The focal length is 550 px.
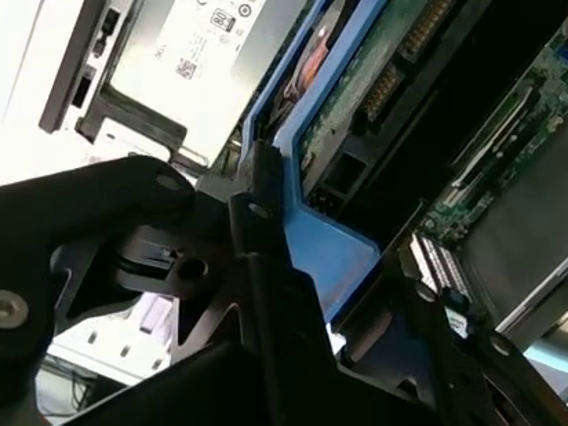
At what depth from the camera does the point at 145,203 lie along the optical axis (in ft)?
0.32

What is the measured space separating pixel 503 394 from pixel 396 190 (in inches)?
2.10

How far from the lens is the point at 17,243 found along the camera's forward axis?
0.254ft

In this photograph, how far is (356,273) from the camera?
0.14 metres

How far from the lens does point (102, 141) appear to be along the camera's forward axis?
1.054ft

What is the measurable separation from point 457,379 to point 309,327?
29mm

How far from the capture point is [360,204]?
0.14m

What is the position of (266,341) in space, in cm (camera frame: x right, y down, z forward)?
(-0.3, 1.9, 7.8)

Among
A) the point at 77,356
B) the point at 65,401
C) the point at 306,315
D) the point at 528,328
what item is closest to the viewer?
the point at 306,315

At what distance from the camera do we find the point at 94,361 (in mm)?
630

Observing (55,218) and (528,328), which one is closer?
(55,218)

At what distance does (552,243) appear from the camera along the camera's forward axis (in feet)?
1.29

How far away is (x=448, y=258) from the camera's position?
503mm

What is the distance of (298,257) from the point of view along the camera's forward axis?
0.438 feet

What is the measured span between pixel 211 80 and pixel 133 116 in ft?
0.17

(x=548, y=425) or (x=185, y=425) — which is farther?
(x=548, y=425)

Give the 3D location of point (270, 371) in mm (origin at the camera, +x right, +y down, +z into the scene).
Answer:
(-2, 22, 73)

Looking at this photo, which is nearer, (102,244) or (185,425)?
(185,425)

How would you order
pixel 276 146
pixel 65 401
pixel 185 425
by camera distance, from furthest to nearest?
pixel 65 401 > pixel 276 146 > pixel 185 425

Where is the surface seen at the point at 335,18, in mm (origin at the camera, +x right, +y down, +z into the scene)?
(18, -67, 193)

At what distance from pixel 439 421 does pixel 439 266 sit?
40.5 cm

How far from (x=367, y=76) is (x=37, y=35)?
1.345ft

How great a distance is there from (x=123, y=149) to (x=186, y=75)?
2.27 inches
